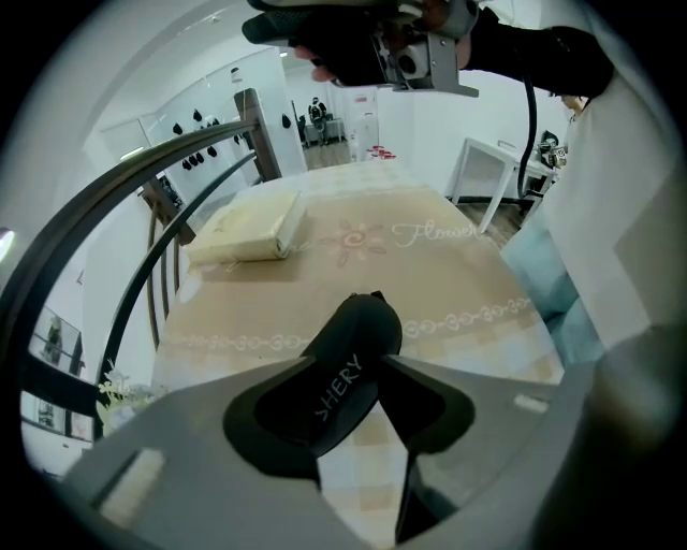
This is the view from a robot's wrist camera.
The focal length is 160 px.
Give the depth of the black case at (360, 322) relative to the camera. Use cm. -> Somewhere near 11.1 centimetres.
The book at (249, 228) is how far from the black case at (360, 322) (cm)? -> It comes to 23.4 centimetres.
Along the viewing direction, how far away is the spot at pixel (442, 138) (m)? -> Somewhere near 1.021 metres.
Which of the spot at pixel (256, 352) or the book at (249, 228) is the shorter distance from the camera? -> The spot at pixel (256, 352) is closest.
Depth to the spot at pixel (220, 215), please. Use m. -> Approximately 0.283 metres.
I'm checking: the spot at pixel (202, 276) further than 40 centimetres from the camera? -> No.
